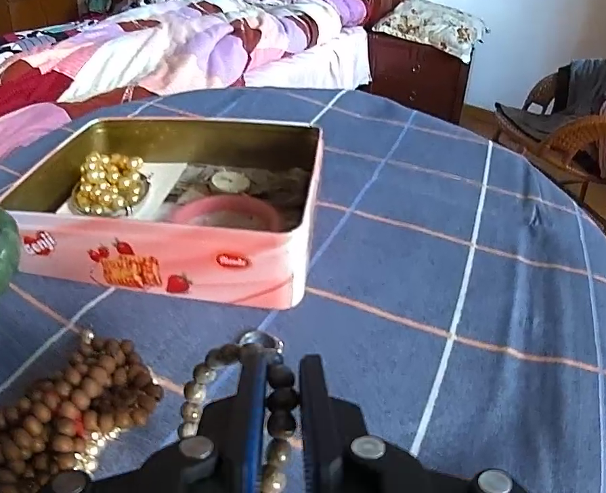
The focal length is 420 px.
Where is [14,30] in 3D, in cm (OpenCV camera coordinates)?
(-218.8, -171.2, 231.8)

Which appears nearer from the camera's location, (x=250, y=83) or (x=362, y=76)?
(x=250, y=83)

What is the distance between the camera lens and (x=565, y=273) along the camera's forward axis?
0.24 m

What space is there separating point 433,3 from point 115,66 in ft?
5.81

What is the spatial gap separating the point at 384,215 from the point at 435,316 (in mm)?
98

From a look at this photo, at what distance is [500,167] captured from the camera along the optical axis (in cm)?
36.1

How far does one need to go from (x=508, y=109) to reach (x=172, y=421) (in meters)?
1.33

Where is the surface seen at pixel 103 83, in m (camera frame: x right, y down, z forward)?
(-0.430, -0.364, 0.786)

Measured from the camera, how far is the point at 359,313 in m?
0.22

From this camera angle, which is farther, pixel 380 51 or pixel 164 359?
pixel 380 51

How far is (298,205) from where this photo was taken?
0.30 meters

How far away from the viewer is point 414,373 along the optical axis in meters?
0.19

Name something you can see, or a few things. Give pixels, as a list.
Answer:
- dark bead bracelet [280, 404]

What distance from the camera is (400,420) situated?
16.9 cm

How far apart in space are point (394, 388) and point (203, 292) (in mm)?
111

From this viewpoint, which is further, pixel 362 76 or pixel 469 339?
pixel 362 76

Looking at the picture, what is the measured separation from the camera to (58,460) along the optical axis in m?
0.12

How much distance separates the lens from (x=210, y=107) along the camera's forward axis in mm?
437
